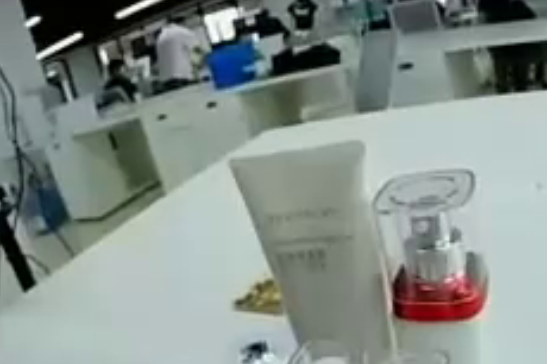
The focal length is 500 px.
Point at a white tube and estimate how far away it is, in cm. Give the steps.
Location: (303, 193)
Opposite edges: (270, 268), (378, 250)
Size in pixels = √((378 - 270)² + (268 - 250)²) = 109 px
Actual size ≈ 4.9 cm
Distance from the camera = focal length × actual size / size in pixels = 500 × 4.9 / 109 = 22.5 cm
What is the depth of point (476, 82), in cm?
250.9
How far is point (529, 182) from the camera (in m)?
0.555
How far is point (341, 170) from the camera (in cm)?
19.6
